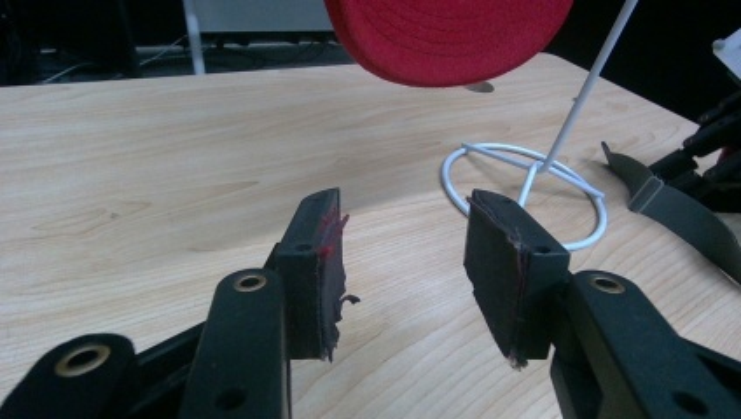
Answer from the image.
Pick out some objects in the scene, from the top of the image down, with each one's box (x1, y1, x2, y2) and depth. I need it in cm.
- white wire stand: [440, 0, 638, 251], 29.8 cm
- red round hat: [325, 0, 571, 87], 14.5 cm

